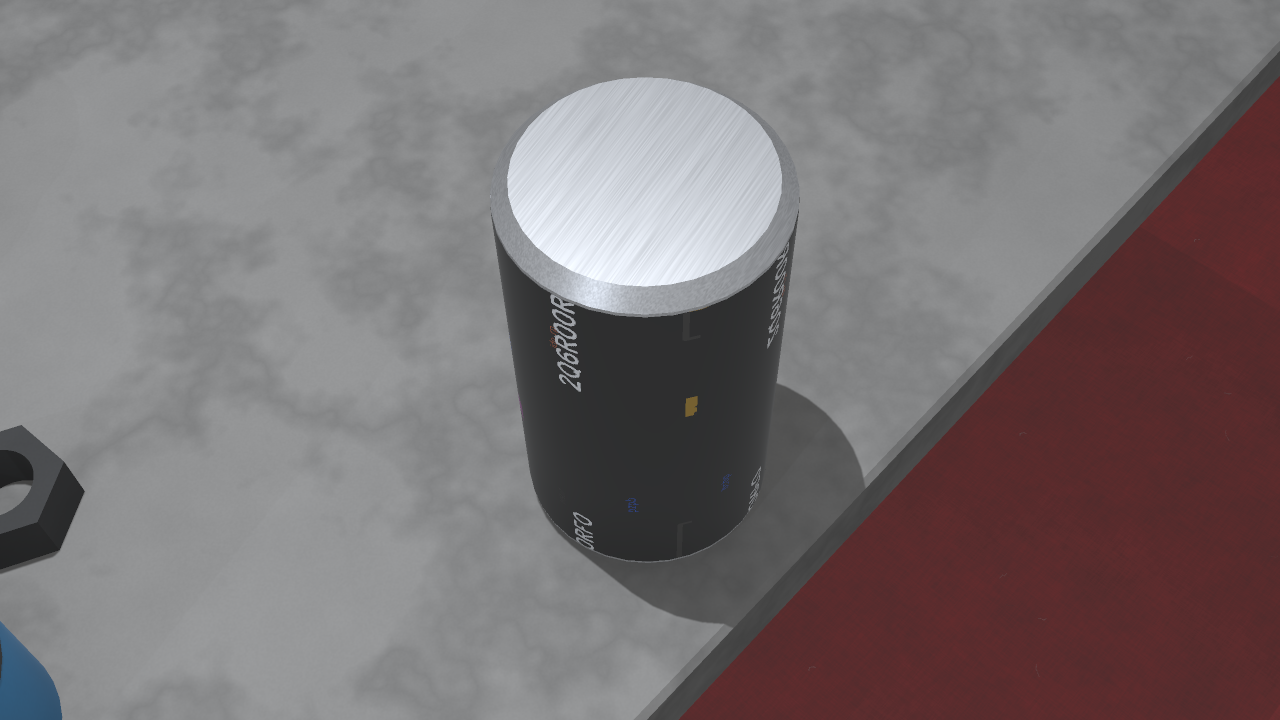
depth from camera for the can located at 645,308
Reply in plain English. Maybe 28.3 cm.
What's the camera depth reading for the point at 542,215? Reply in plain English. Around 29.3 cm.
Where along the depth axis is the point at 581,449, counting from the camera? Reply in plain English. Its depth is about 33.5 cm.
I want the one farther from the camera, the point at 761,400 or the point at 656,229. Reply in plain English. the point at 761,400
Please tell me the depth of the point at 671,235 as seen from the camera. Reply in plain English. It's about 28.9 cm away.
How far back from the lens is the point at 1260,295? Reply in plain English. 148.1 cm.
Please tell me the depth of the point at 560,383 as seen from the camera. Reply in plain English. 31.6 cm or so.
